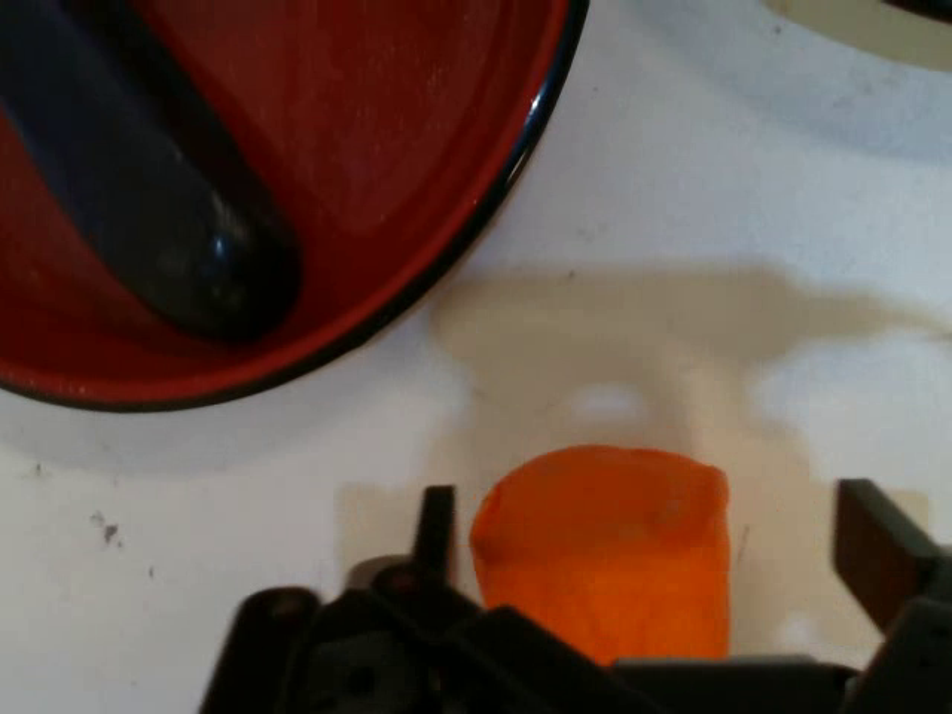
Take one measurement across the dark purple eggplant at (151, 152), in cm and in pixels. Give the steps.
Actual span ≈ 4.5 cm
Edges: (66, 214), (212, 110)
Span in the image = √((212 − 66)² + (214 − 110)²) = 179 px
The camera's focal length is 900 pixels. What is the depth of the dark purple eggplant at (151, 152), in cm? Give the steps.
Distance from the camera = focal length × actual span / span in the image = 900 × 4.5 / 179 = 22.6 cm
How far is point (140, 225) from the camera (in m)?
0.218
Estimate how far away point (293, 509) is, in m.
0.256
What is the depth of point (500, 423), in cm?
24.0
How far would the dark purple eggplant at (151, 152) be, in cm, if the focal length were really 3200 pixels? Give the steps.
Distance from the camera = focal length × actual span / span in the image = 3200 × 4.5 / 179 = 80.4 cm
